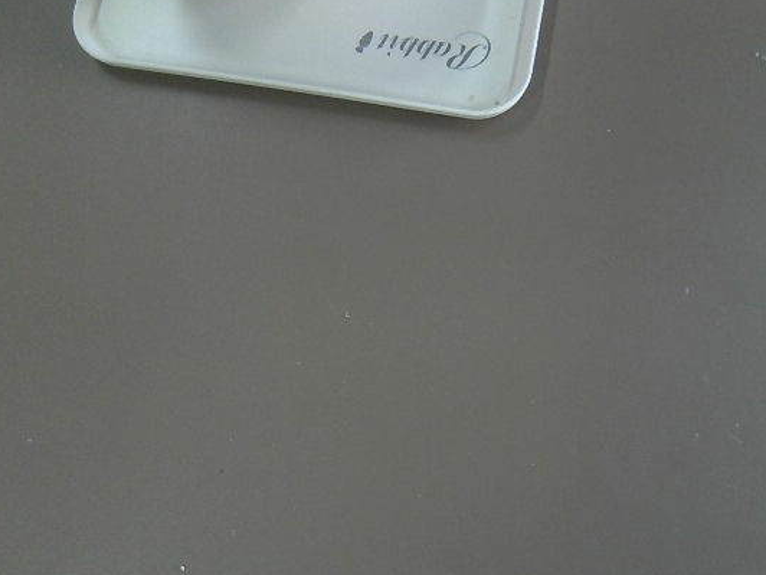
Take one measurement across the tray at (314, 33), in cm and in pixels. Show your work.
True size ≈ 30.1 cm
Opposite edges: (78, 43), (537, 43)
Apparent size = 537 - 78 = 459 px
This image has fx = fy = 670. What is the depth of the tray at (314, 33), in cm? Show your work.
Distance = focal length × true size / apparent size = 670 × 30.1 / 459 = 43.9 cm
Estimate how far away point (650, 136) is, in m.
0.423
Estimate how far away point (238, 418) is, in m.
0.411
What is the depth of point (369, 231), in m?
0.423
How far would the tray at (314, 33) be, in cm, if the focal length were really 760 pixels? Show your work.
Distance = focal length × true size / apparent size = 760 × 30.1 / 459 = 49.8 cm
